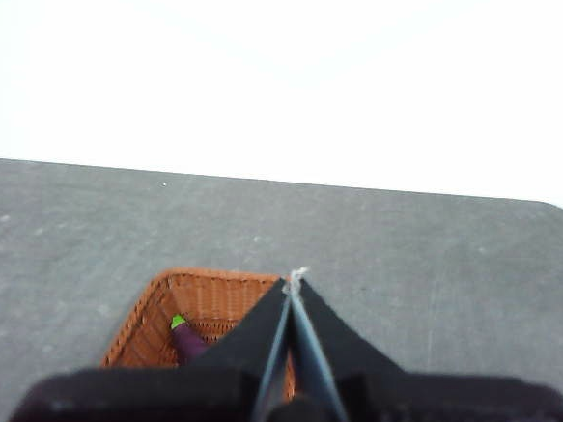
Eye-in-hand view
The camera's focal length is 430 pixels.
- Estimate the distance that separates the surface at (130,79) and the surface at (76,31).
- The real-world distance between the surface at (130,79) and the surface at (76,31) is approximately 4.4 inches.
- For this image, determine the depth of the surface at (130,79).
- Measured from the camera, the surface at (130,79) is 31.0 inches away.
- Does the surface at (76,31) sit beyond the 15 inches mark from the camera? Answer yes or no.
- yes
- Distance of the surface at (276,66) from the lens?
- From the lens, the surface at (276,66) is about 29.0 inches away.
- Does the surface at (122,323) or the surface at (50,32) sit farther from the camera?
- Of the surface at (122,323) and the surface at (50,32), the one sitting further away is the surface at (50,32).
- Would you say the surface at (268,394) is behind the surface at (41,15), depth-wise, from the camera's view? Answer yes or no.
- no
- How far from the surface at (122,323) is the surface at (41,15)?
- The 3D distance between the surface at (41,15) and the surface at (122,323) comes to 21.8 inches.
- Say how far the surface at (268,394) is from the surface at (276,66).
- As the crow flies, the surface at (268,394) to the surface at (276,66) is 27.9 inches.
